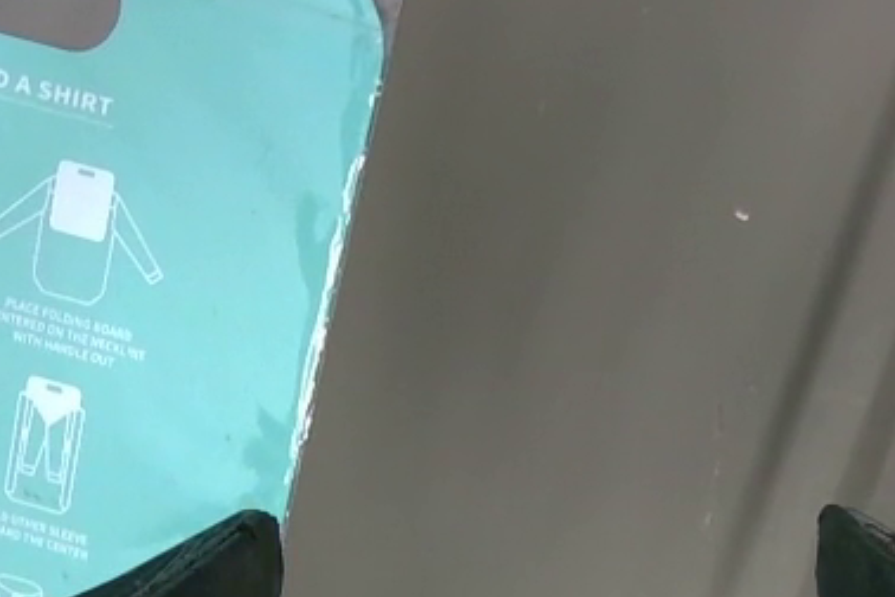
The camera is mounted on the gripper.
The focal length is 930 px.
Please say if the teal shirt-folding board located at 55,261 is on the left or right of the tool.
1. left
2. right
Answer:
1
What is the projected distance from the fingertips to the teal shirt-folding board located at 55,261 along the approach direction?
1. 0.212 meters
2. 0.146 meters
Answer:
2
